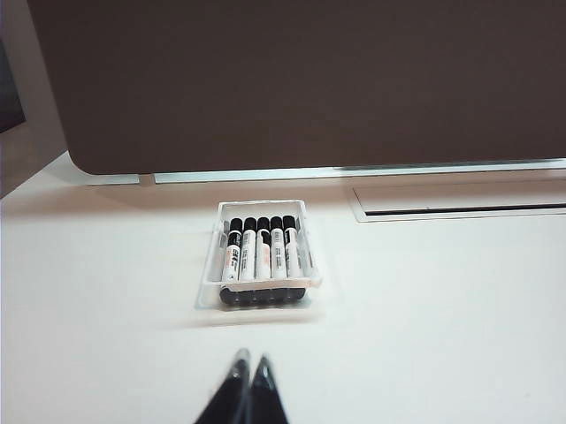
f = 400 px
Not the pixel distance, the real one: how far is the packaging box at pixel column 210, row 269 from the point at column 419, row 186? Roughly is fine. 365 mm.
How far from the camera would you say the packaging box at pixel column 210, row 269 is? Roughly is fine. 372 mm.
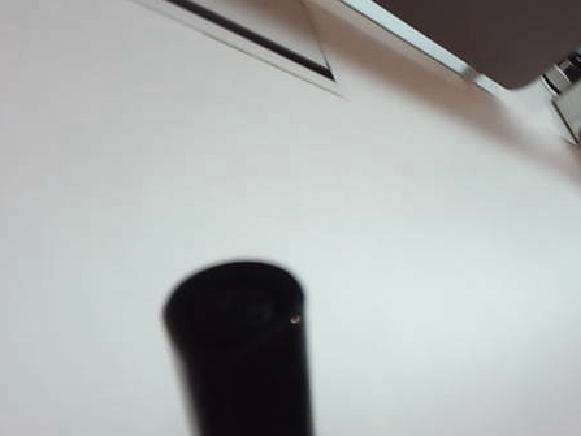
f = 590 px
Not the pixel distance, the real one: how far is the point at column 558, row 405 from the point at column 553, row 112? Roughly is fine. 751 mm.
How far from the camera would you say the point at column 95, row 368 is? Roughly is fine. 220 mm.
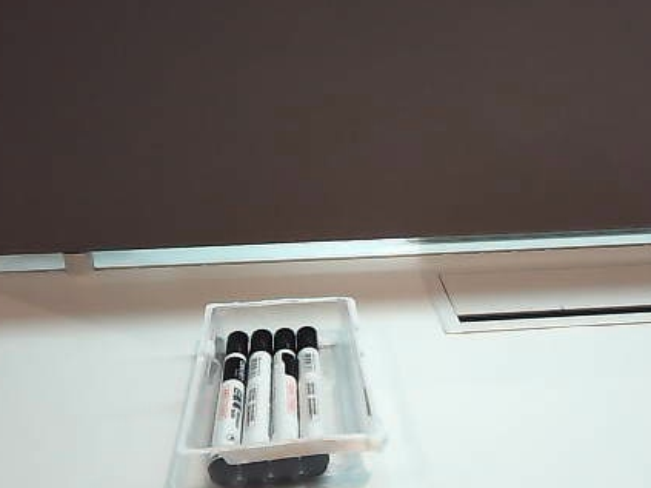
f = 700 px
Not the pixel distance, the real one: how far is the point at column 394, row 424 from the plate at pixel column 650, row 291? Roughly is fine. 281 mm.
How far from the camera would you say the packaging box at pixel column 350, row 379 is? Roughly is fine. 433 mm.
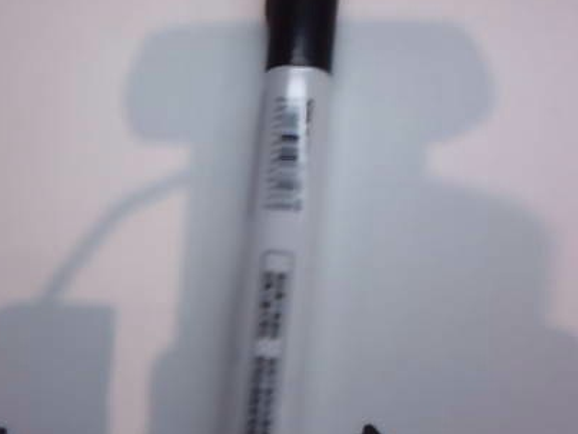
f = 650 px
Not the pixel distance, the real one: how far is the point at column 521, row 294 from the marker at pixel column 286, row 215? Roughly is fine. 54 mm.
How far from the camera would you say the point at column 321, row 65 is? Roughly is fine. 138 mm.
